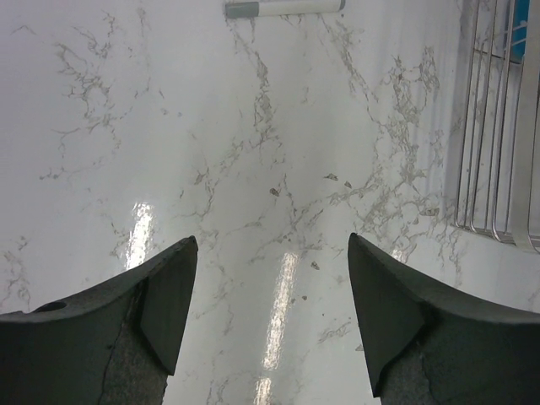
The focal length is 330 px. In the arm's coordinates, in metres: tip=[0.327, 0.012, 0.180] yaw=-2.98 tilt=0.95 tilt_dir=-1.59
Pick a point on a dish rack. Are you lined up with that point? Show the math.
Dish rack: pixel (498, 198)
Going straight down, the gripper lands at: (229, 232)
Error right in the image ≈ 0.324 m
Error up in the image ≈ 0.035 m
Image right, in the arm's axes = (cos(yaw), sin(yaw)) = (cos(-2.98), sin(-2.98)) = (-0.987, -0.161)
Image up, in the arm's axes = (-sin(yaw), cos(yaw)) = (0.161, -0.987)
Move = error right · image right + error up · image up = 0.324 · (-0.987, -0.161) + 0.035 · (0.161, -0.987) = (-0.314, -0.087) m
New position = tip + move = (0.327, 0.012) + (-0.314, -0.087) = (0.013, -0.075) m
Length of the move = √((-0.314)² + (-0.087)²) = 0.326 m
Lined up (within 0.02 m)? 0.326 ≥ 0.02, so no
